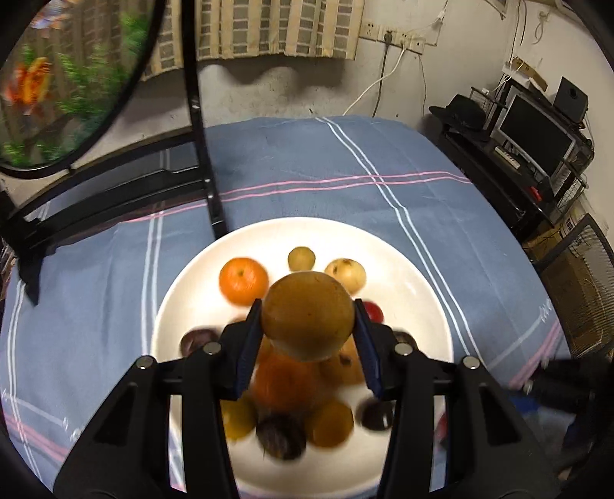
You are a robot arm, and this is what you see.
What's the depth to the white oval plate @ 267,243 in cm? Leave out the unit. 23.0
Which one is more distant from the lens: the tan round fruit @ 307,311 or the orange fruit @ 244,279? orange fruit
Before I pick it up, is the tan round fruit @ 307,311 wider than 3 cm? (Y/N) Y
